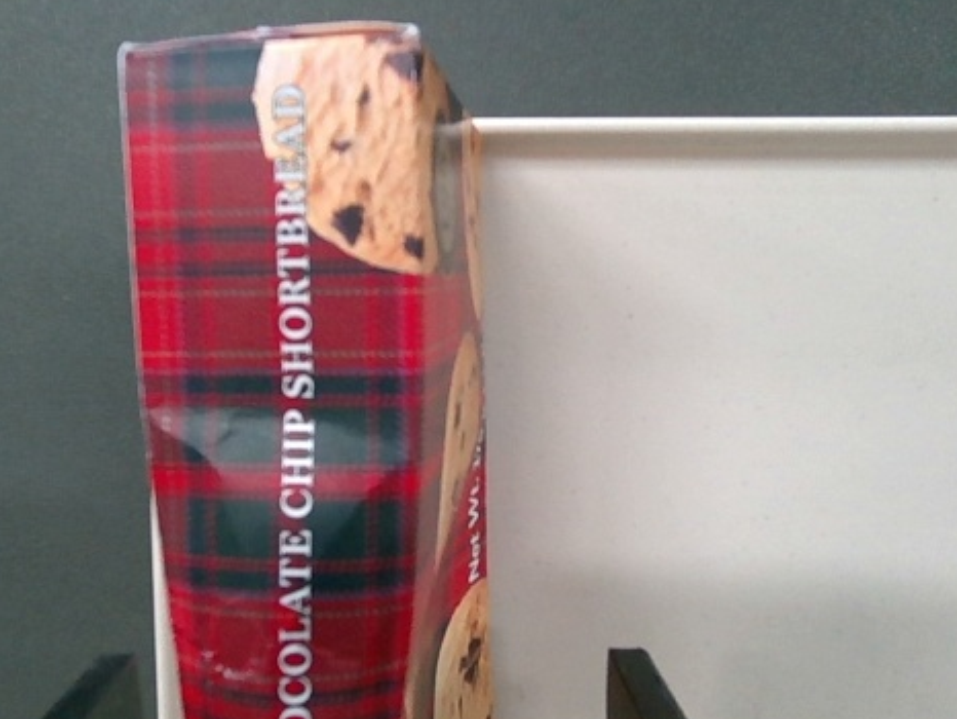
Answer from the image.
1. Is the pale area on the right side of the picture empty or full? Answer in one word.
Empty
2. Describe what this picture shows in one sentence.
A red tartan box of chocolate chip shortbread lies along the left side of an off-white tray on a dark grey surface, with dark gripper tips at the bottom edge.
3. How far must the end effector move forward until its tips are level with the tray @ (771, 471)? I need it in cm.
Measured along the approach axis, the fingertips are short of the tray @ (771, 471) by 2.7 centimeters.
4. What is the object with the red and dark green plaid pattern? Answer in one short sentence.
It is a box of chocolate chip shortbread.
